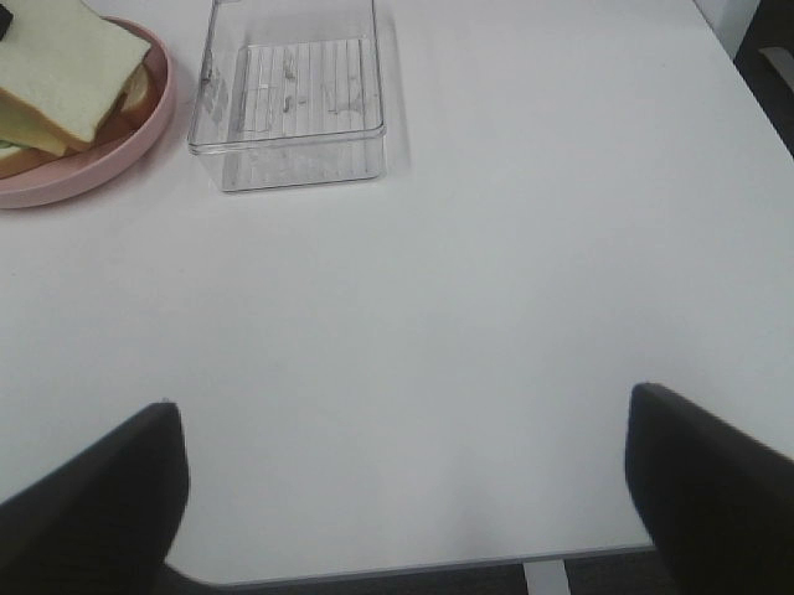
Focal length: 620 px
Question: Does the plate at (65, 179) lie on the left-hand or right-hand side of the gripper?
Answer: Going by the photo, left.

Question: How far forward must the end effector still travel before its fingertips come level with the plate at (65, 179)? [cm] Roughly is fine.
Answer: 33 centimeters.

